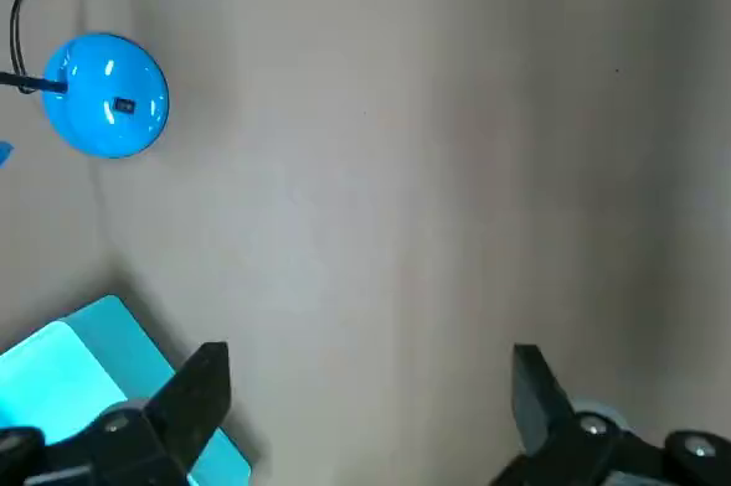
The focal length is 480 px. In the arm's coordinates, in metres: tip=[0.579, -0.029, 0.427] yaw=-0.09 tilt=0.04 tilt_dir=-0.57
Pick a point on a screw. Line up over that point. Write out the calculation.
Screw: pixel (696, 443)
Going straight down, the gripper lands at: (384, 185)
Error right in the picture: about 0.063 m
Error up in the picture: about 0.014 m (measured in the arm's xy plane; from this camera angle, the point appears below the landing spot)
Picture right, in the arm's axes = (cos(yaw), sin(yaw)) = (cos(-0.09), sin(-0.09)) = (0.996, -0.090)
Picture up, in the arm's axes = (-sin(yaw), cos(yaw)) = (0.090, 0.996)
Move = error right * picture right + error up * picture up = 0.063 * (0.996, -0.090) + 0.014 * (0.090, 0.996) = (0.064, 0.008) m
Goal = tip + move = (0.579, -0.029) + (0.064, 0.008) = (0.643, -0.021) m
Distance to move = sqrt(0.064^2 + 0.008^2) = 0.064 m
Lined up before the move (within 0.02 m)? 0.064 >= 0.02, so no
